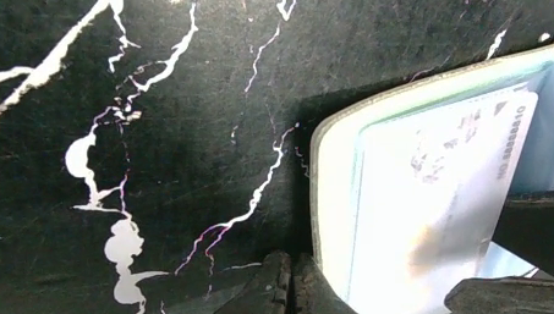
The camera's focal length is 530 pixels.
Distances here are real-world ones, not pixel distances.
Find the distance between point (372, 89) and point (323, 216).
~0.033 metres
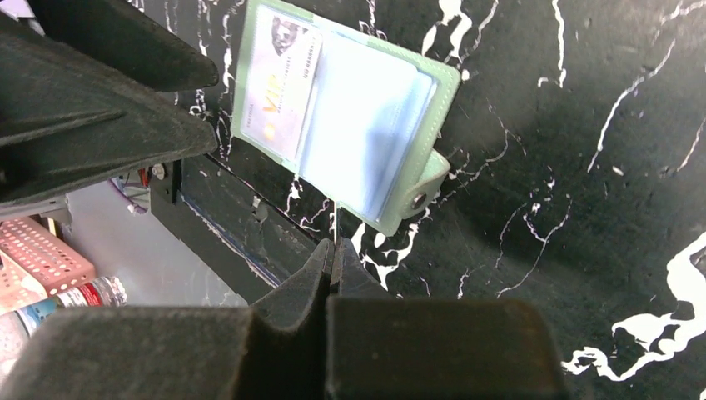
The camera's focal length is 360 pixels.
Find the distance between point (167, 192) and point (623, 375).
~0.406 metres
